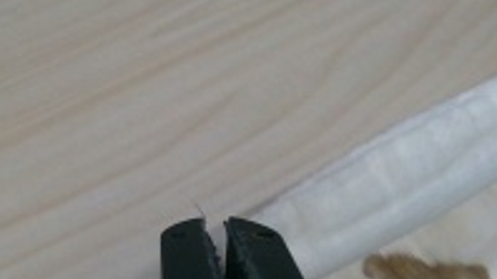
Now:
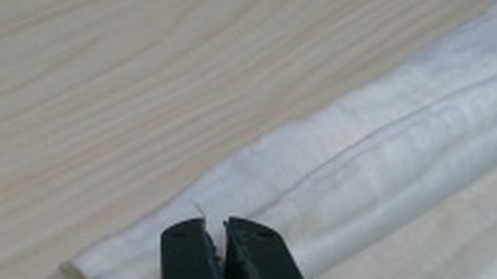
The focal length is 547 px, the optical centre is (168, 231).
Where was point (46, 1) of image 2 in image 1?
[171, 36]
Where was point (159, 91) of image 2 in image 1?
[321, 161]
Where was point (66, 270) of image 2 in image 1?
out of view
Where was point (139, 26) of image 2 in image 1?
[285, 69]
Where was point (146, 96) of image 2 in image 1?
[307, 168]
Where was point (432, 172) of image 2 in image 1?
moved
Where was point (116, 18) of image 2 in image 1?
[257, 59]
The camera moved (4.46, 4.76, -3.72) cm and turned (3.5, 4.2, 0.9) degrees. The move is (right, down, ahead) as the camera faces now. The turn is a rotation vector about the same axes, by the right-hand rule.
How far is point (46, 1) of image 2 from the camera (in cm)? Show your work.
Same point in image 1: (171, 36)
Lens distortion: small
Without the rotation = (171, 36) rotated by (-3.5, -4.2, -0.9) degrees = (128, 73)
Parallax in x = 128 - 46 = 82 px
Pixels from centre = 128 - 168 = -40 px
Depth = (focal length * move right - pixels from centre * move ahead) / parallax = (547 * 4.46 - (-40) * (-3.72)) / 82 = (2439.62 - 148.8) / 82 = 2290.82 / 82 = 27.9 cm
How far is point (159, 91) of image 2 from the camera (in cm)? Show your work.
Same point in image 1: (321, 161)
Lens distortion: small
Without the rotation = (321, 161) rotated by (-3.5, -4.2, -0.9) degrees = (277, 194)
Parallax in x = 277 - 159 = 118 px
Pixels from centre = 277 - 168 = 109 px
Depth = (focal length * move right - pixels from centre * move ahead) / parallax = (547 * 4.46 - 109 * (-3.72)) / 118 = (2439.62 - (-405.48)) / 118 = 2845.1 / 118 = 24.1 cm
